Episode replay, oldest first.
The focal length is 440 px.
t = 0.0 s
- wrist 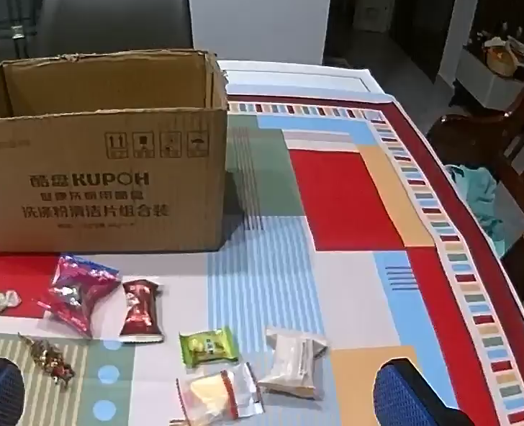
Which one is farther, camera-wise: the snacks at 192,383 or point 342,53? point 342,53
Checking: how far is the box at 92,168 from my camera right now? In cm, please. 33.5 centimeters
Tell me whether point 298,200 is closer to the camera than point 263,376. no
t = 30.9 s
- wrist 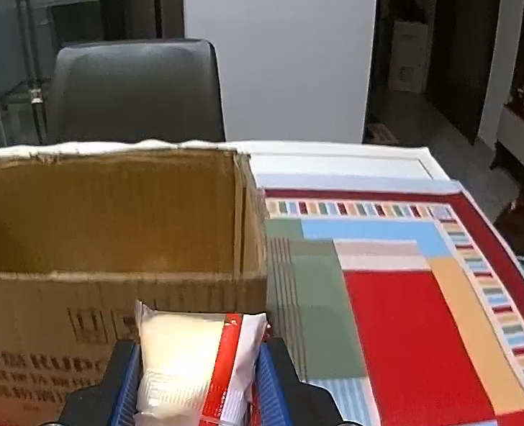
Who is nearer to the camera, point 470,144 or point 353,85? point 353,85
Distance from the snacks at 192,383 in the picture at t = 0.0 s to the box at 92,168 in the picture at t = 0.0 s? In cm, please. 18.6 centimeters
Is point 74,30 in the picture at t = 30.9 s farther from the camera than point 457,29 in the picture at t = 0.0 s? no
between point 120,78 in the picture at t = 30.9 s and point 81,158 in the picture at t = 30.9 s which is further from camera point 120,78 in the picture at t = 30.9 s
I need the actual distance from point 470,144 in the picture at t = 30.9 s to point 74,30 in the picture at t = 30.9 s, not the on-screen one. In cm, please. 237.5 centimeters
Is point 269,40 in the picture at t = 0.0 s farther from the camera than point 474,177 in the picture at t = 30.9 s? no
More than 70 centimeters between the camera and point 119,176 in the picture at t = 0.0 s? no
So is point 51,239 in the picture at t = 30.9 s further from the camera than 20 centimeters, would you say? yes
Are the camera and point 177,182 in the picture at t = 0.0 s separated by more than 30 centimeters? yes
